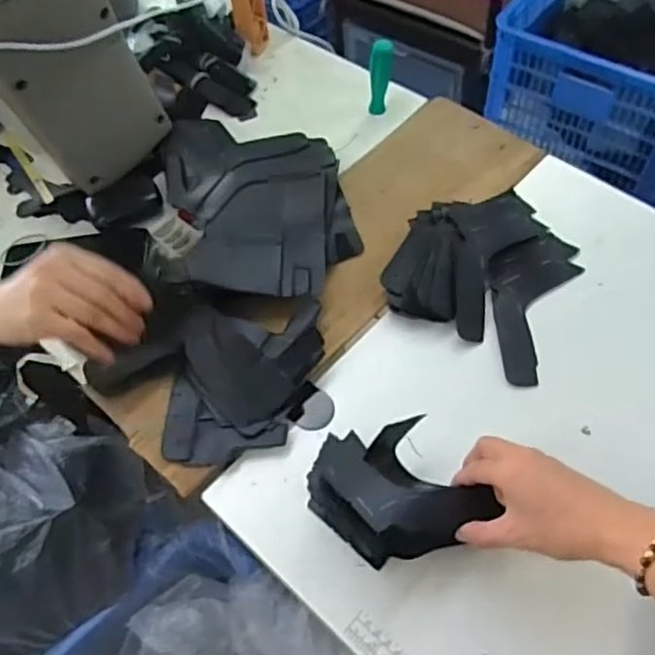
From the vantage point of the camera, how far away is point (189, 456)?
1.862 ft

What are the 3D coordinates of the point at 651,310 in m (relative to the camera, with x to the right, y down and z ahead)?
(0.324, -0.017, 0.643)

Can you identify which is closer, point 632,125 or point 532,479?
point 532,479

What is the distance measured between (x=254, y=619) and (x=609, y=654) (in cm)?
37.0

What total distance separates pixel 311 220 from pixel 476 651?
43.2cm

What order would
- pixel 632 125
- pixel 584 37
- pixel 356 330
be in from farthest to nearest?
1. pixel 584 37
2. pixel 632 125
3. pixel 356 330

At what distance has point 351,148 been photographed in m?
0.80

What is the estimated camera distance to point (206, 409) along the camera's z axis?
59.6 centimetres

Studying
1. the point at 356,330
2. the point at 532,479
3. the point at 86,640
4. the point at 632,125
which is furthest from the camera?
the point at 632,125

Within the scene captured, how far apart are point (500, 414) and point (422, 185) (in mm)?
286

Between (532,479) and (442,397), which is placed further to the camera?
(442,397)

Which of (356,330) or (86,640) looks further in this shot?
(86,640)

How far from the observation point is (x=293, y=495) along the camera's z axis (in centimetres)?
55.8

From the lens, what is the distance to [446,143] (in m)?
0.77

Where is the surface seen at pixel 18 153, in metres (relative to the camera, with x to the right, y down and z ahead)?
(-0.411, -0.232, 0.855)

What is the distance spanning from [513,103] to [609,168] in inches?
9.87

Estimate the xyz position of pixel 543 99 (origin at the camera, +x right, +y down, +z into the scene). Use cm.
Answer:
(46.1, -48.6, 137.0)

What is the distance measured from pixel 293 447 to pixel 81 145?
41.0 cm

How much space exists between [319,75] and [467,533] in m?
0.67

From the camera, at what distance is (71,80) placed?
650mm

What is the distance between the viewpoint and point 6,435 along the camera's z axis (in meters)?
0.81

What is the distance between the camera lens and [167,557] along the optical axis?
2.432 feet

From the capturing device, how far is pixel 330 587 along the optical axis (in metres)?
0.52
